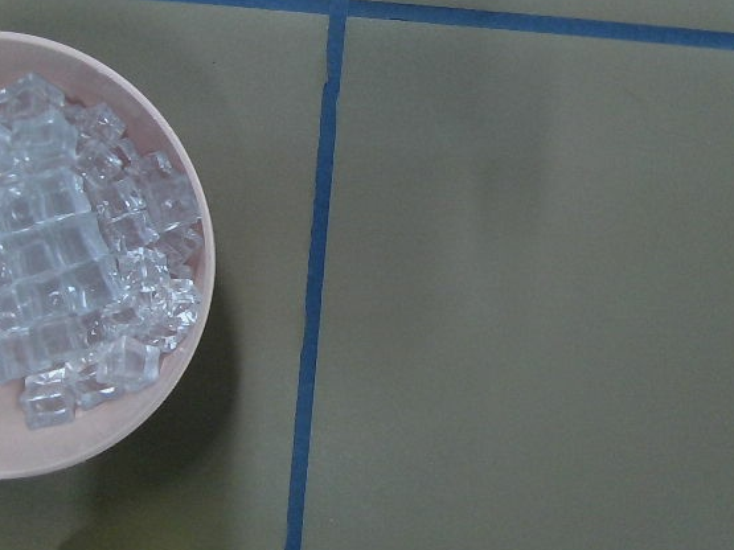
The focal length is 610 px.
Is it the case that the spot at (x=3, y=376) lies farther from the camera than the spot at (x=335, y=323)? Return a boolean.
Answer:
False
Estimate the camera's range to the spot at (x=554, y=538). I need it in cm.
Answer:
38.5
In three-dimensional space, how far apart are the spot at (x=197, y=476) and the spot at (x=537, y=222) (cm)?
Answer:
26.0
